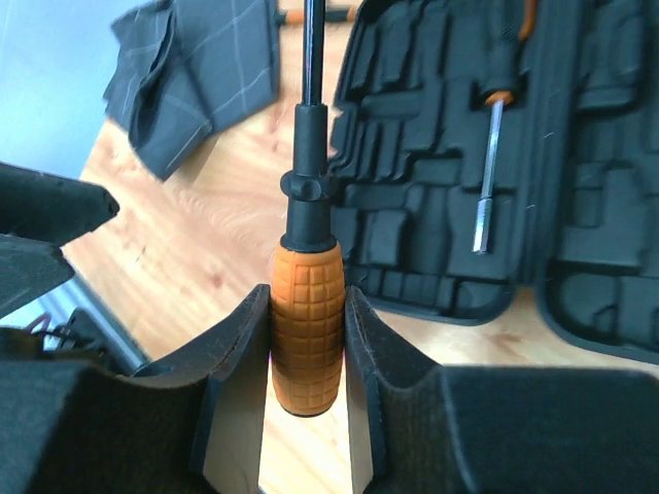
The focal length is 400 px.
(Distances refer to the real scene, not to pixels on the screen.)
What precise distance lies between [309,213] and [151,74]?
15.49 inches

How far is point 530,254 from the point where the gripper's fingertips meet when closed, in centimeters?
14.4

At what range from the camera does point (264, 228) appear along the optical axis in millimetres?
374

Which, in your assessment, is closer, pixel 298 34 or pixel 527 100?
pixel 527 100

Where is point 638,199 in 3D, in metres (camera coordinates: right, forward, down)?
(0.163, 0.207, -0.024)

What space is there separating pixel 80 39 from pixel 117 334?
0.414m

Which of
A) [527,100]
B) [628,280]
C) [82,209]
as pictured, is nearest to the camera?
[82,209]

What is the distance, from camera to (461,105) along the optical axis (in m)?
0.269

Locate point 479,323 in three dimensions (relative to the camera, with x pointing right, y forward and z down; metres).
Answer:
(0.088, 0.231, 0.046)

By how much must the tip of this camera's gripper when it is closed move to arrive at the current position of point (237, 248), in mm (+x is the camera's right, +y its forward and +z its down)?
(-80, 239, -16)

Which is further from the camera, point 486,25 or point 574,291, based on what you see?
point 486,25

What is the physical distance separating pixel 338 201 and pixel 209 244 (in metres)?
0.163

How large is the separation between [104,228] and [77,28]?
282mm

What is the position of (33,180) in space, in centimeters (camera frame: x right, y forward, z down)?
(-11.8, 16.0, -2.6)

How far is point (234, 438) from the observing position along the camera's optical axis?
74mm

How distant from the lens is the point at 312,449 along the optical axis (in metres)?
0.306

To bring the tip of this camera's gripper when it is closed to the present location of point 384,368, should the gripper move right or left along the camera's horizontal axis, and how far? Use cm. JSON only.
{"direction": "right", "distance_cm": 1.7}

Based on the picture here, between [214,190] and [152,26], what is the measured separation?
8.41 inches

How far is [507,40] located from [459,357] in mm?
208

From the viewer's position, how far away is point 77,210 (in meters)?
0.169

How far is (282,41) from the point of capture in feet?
1.345

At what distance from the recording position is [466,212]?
262 mm

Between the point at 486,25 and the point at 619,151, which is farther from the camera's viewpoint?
the point at 486,25

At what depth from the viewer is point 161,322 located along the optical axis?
426 millimetres

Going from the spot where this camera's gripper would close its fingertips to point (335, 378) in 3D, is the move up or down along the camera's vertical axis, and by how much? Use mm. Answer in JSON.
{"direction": "down", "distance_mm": 27}

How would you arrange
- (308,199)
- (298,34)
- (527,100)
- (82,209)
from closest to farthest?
(308,199) < (82,209) < (527,100) < (298,34)

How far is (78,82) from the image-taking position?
1.871 feet
